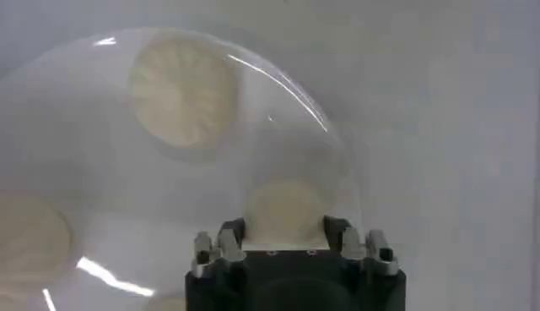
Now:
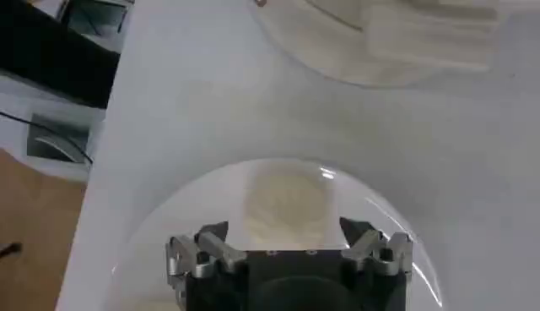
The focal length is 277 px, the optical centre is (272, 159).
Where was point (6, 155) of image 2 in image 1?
out of view
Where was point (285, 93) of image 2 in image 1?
out of view
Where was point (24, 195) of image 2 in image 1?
out of view
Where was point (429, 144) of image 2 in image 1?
[351, 43]
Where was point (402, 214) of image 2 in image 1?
[320, 113]
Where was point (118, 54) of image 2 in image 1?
out of view
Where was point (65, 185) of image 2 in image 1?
out of view
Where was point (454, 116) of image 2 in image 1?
[378, 17]
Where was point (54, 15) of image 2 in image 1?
out of view
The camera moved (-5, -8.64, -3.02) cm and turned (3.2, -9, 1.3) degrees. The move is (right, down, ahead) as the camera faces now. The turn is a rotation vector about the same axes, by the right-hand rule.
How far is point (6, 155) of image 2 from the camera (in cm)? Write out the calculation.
Match in image 1: out of view, so can't triangulate
Estimated depth ~ 99.5 cm
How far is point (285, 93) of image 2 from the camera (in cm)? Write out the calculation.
Match in image 1: out of view, so can't triangulate
Estimated depth ~ 29.7 cm
